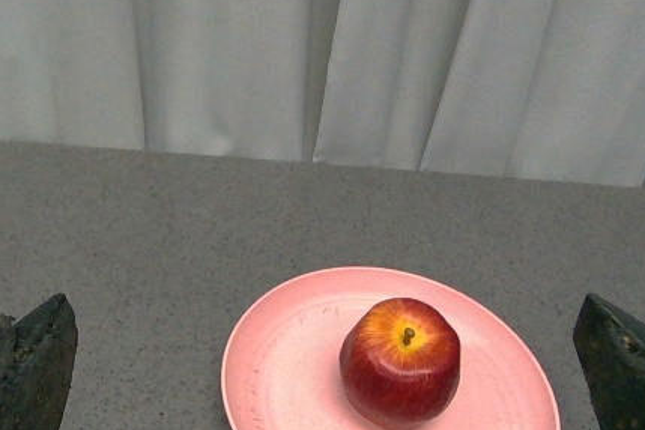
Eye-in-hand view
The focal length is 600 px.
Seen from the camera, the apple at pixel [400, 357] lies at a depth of 0.371 m.
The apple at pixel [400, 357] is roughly 0.081 m across.
